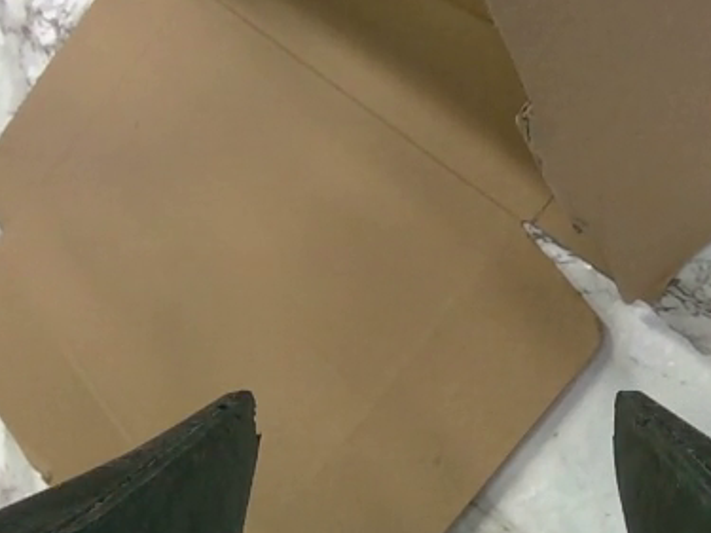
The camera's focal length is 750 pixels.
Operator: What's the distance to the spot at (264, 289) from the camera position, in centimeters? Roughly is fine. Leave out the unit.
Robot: 34
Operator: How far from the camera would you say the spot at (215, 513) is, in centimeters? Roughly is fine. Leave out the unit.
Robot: 13
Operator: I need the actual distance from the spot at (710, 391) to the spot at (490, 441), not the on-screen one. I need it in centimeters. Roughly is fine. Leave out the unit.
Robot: 8
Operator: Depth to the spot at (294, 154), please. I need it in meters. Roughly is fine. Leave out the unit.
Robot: 0.35
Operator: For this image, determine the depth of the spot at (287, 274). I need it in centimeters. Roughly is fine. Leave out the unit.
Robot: 33
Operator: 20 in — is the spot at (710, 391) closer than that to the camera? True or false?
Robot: True.
